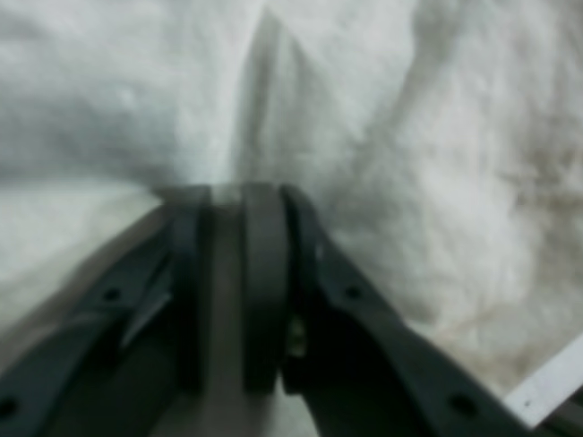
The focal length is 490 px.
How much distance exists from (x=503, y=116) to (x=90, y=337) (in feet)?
0.420

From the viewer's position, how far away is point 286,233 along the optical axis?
100 millimetres

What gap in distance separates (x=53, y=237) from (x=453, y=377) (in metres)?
0.085

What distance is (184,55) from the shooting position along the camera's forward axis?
115mm

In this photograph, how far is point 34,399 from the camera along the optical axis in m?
0.058

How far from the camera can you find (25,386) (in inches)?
2.39

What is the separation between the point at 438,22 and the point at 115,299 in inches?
4.53

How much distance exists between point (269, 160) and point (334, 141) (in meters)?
0.018

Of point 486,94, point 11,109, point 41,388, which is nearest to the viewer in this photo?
point 41,388

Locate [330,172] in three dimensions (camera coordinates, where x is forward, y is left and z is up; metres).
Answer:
(0.127, -0.010, 0.012)

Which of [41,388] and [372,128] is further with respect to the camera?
[372,128]

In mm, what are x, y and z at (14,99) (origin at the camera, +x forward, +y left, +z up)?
(100, 60, 26)

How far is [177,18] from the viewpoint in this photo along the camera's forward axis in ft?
0.379

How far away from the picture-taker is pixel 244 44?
121 millimetres

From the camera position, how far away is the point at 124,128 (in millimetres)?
108

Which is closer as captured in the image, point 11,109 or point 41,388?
point 41,388

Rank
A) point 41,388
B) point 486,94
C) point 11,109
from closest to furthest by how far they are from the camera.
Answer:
point 41,388, point 11,109, point 486,94

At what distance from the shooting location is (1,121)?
0.100 metres

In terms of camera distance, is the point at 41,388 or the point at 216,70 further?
the point at 216,70

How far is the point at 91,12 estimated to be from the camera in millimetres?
110

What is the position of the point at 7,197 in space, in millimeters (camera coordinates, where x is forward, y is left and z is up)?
(103, 63, 5)

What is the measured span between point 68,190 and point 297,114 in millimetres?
58
